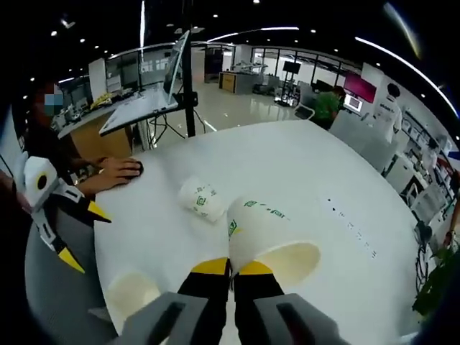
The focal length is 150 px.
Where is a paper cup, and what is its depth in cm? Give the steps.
Location: (198, 197)
Edge pixels: (195, 212), (210, 186)
Size in the image = sqrt((210 - 195)^2 + (212 - 186)^2) = 30 px
Physical size: about 6.0 cm
Distance from the camera = focal length * physical size / size in the image = 150 * 6.0 / 30 = 30.0 cm
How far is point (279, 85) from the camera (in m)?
3.913
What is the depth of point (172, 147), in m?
0.499
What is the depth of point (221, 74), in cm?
385.0
